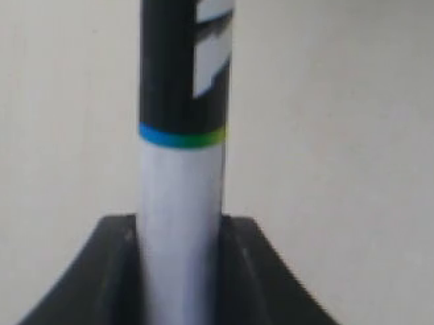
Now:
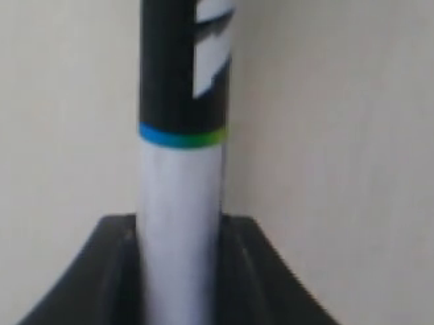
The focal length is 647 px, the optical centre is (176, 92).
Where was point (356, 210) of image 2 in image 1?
[422, 9]
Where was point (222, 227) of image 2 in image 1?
on the gripper
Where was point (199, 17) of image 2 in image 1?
moved
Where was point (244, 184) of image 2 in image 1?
[328, 1]
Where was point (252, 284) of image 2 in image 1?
on the gripper
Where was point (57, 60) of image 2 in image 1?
out of view
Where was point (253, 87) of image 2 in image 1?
out of view
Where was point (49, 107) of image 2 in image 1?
out of view
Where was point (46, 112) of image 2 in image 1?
out of view
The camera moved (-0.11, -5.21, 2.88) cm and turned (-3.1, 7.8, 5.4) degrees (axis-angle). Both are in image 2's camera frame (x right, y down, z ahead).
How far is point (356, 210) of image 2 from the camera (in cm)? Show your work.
Same point in image 1: (422, 9)
Lens distortion: small
Without the rotation = (422, 9) rotated by (3.1, -7.8, -5.4) degrees = (317, -41)
Parallax in y = -41 - 210 = -251 px
Pixels from centre = -41 - 92 = -133 px
Depth = (focal length × move down - pixels from centre × move ahead) / parallax = (647 × (-5.21) - (-133) × 2.88) / (-251) = (-3370.87 - (-383.04)) / (-251) = -2987.83 / (-251) = 11.9 cm
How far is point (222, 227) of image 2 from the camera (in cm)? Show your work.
Same point in image 1: it moves with the camera, so can't triangulate
Depth ≈ 11.1 cm
